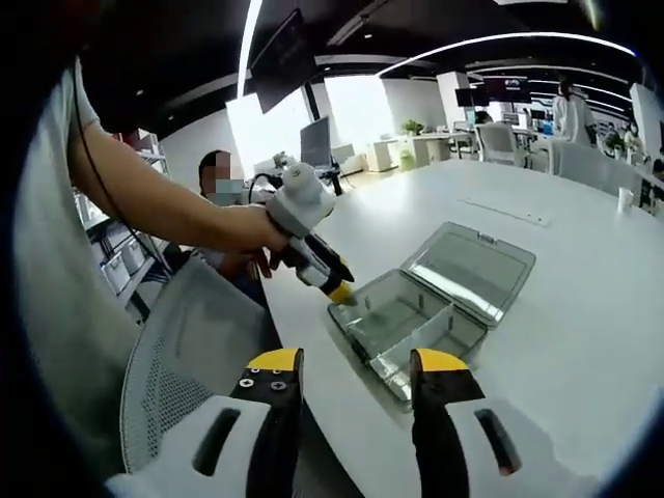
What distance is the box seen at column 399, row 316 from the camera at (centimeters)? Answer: 29.0
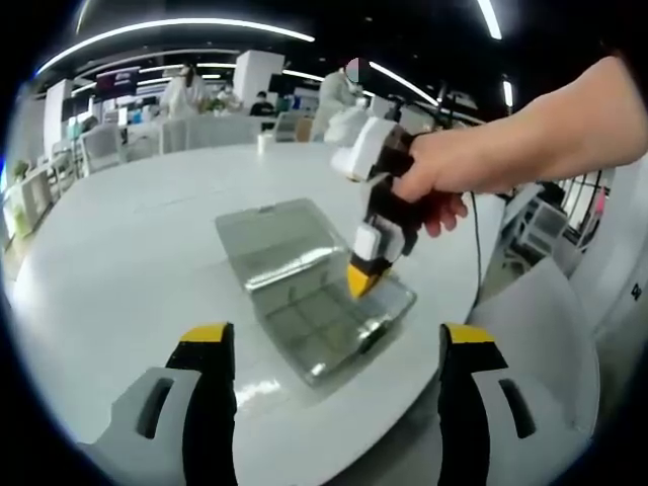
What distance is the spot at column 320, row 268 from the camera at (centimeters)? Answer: 27.4
